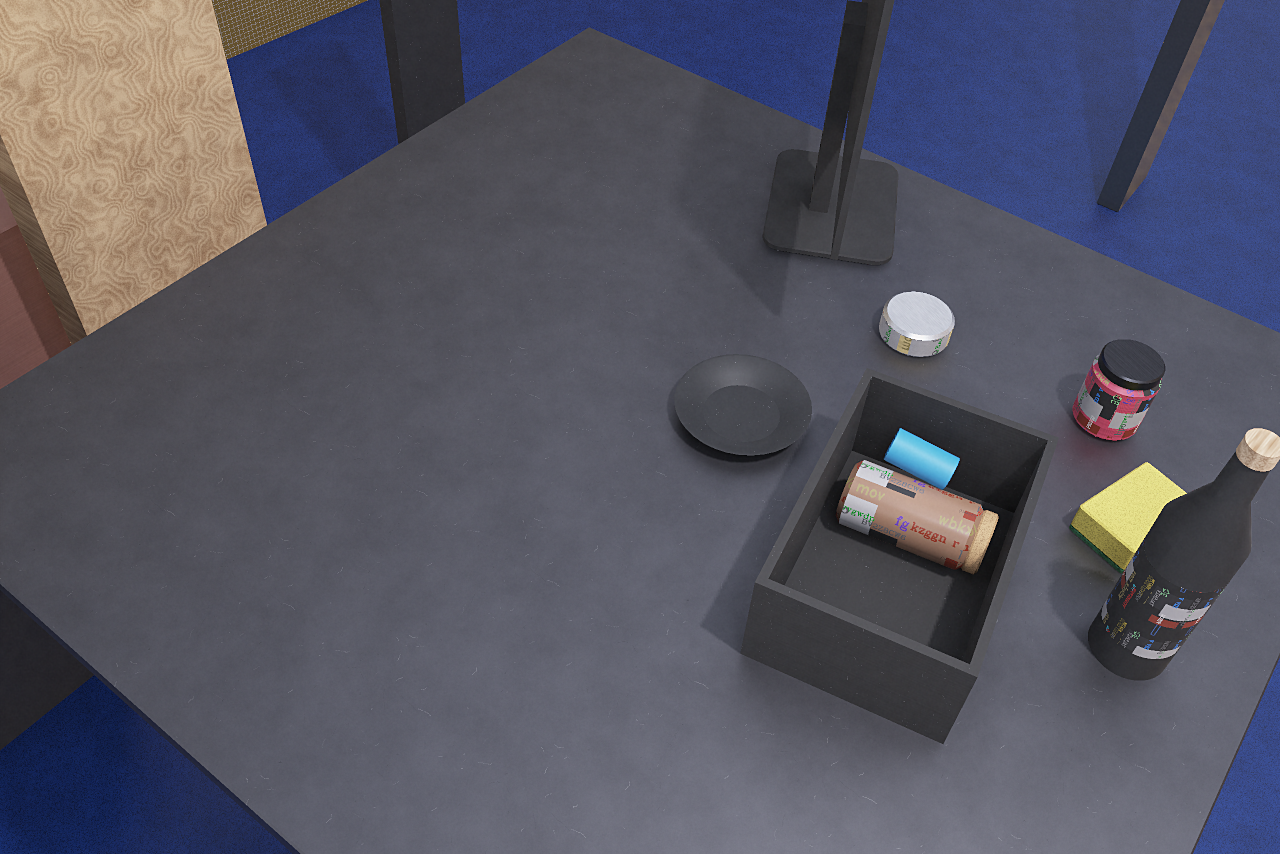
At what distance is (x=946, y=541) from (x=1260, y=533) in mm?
369

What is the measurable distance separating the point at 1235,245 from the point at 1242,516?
205.1 cm

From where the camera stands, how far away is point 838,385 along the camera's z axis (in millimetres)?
1346

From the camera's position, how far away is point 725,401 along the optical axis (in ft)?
4.317

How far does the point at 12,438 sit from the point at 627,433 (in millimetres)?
658

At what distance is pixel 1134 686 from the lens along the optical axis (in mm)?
1098

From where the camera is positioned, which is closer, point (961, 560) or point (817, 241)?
point (961, 560)

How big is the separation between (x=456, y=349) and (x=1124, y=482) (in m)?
0.751

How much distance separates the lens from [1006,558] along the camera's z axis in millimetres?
1047

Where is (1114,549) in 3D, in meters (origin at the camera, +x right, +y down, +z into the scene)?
(0.481, 0.124, 1.176)

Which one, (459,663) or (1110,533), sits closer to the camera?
(459,663)

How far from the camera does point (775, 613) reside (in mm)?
1031

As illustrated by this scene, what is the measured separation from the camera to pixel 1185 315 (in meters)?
1.454

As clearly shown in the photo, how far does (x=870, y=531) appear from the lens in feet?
3.826

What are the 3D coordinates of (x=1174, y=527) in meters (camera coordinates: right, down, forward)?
(0.449, 0.084, 0.976)

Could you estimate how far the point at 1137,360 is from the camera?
1.256 metres

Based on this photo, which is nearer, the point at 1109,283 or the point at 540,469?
the point at 540,469
